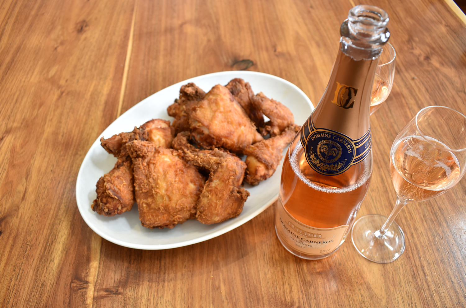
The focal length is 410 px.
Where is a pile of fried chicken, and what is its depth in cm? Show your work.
Pixel: (195, 156)
Edges: (92, 208), (289, 110)
Size in the image = √((289 - 92)² + (208 - 110)²) = 220 px
Real size ≈ 27.1 cm
Distance from the camera = focal length × real size / size in the image = 410 × 27.1 / 220 = 50.5 cm
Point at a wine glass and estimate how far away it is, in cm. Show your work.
Pixel: (383, 77)
Edges: (371, 114), (391, 44)
Size in the image = √((391 - 371)² + (114 - 44)²) = 73 px
Real size ≈ 8.3 cm
Distance from the camera = focal length × real size / size in the image = 410 × 8.3 / 73 = 46.6 cm
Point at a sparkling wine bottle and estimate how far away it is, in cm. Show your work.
Pixel: (333, 145)
Edges: (303, 257), (372, 7)
Size in the image = √((372 - 303)² + (257 - 7)²) = 259 px
Real size ≈ 25.9 cm
Distance from the camera = focal length × real size / size in the image = 410 × 25.9 / 259 = 41.0 cm
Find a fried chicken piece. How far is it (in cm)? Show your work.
Pixel: (164, 185)
Edges: (145, 141), (180, 222)
Size in the image = √((180 - 145)² + (222 - 141)²) = 88 px
Real size ≈ 10.3 cm
Distance from the camera = focal length × real size / size in the image = 410 × 10.3 / 88 = 48.0 cm
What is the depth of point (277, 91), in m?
0.603
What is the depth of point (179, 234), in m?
0.477
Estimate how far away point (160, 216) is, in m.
0.467
